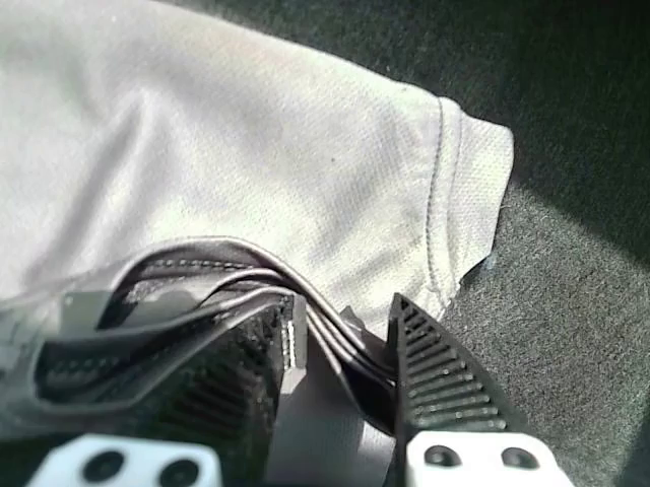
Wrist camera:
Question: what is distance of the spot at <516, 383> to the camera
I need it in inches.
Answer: 8.1 inches from the camera.

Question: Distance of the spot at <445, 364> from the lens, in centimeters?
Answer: 10.0 centimeters or so.

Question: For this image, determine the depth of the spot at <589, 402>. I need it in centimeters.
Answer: About 21.8 centimeters from the camera.

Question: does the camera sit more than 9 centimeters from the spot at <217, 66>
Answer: Yes.

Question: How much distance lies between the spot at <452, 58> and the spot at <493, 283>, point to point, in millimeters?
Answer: Estimated: 93 millimeters.

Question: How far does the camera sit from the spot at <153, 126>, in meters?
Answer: It's about 0.139 meters away.

